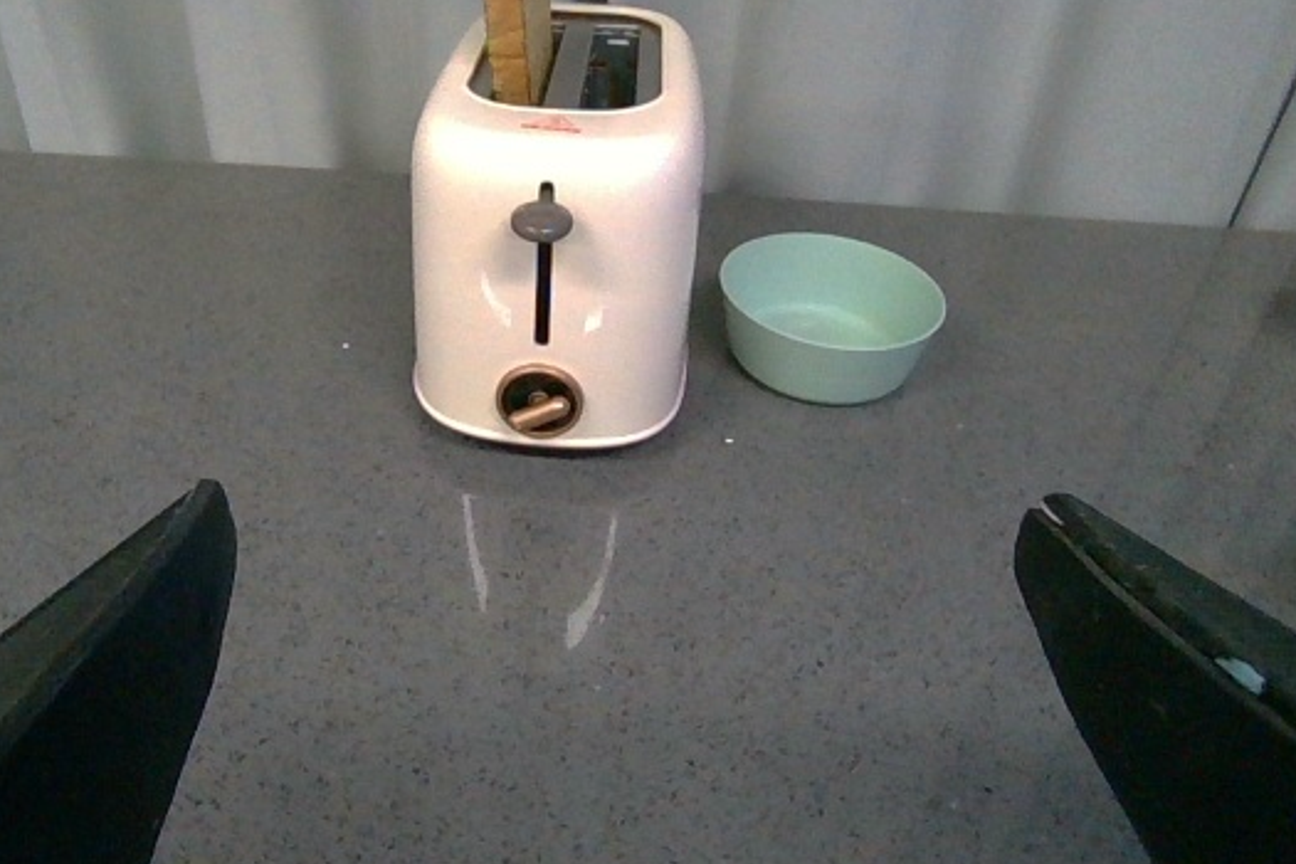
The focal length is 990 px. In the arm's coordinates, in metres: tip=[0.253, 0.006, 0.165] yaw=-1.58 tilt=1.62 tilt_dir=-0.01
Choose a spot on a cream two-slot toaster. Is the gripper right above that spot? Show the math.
Cream two-slot toaster: at (556, 213)
Where the gripper would land: below the image
Error right in the image ≈ 0.004 m
Error up in the image ≈ 0.276 m
Image right, in the arm's axes = (cos(yaw), sin(yaw)) = (cos(-1.58), sin(-1.58)) = (-0.009, -1.000)
Image up, in the arm's axes = (-sin(yaw), cos(yaw)) = (1.000, -0.009)
Move = error right × image right + error up × image up = 0.004 × (-0.009, -1.000) + 0.276 × (1.000, -0.009) = (0.276, -0.006) m
New position = tip + move = (0.253, 0.006) + (0.276, -0.006) = (0.529, 0.000) m
Length of the move = √(0.276² + (-0.006)²) = 0.276 m
Lined up (within 0.02 m)? 0.276 ≥ 0.02, so no
